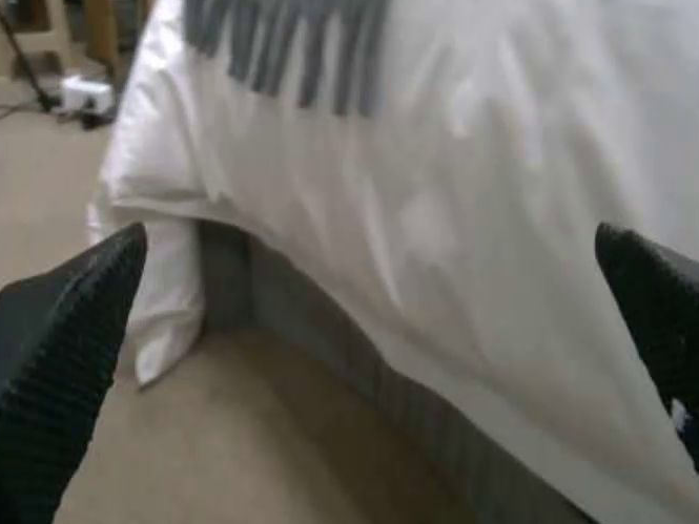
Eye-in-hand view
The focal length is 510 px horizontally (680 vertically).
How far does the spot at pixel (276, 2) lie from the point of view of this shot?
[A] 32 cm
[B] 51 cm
[B]
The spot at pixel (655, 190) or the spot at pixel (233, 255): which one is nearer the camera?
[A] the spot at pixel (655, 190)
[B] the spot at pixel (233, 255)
[A]
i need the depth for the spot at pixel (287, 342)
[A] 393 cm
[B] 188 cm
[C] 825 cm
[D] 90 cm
[D]
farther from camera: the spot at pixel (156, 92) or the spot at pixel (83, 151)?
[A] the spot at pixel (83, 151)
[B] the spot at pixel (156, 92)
[A]
